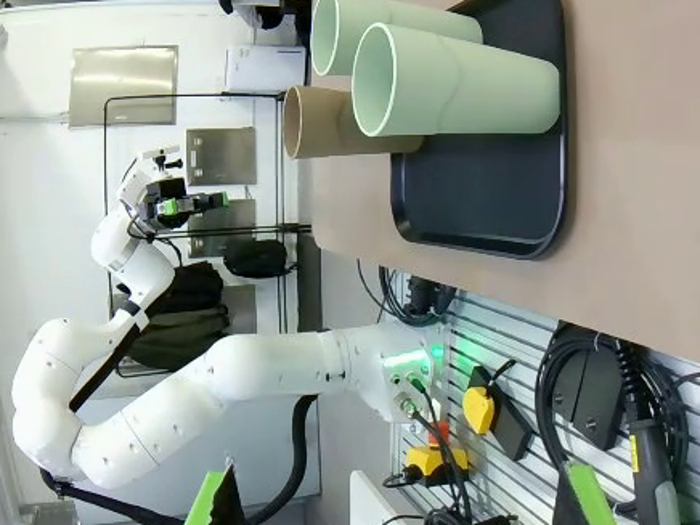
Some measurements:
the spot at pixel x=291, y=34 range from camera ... 4220 millimeters.
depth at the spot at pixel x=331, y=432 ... 4032 millimeters.
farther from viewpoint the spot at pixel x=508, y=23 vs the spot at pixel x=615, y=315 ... The spot at pixel x=508, y=23.
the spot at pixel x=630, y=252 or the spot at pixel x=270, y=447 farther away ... The spot at pixel x=270, y=447.
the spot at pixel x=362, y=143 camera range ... 662 millimeters.
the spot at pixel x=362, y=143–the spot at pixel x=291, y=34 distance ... 3936 millimeters.
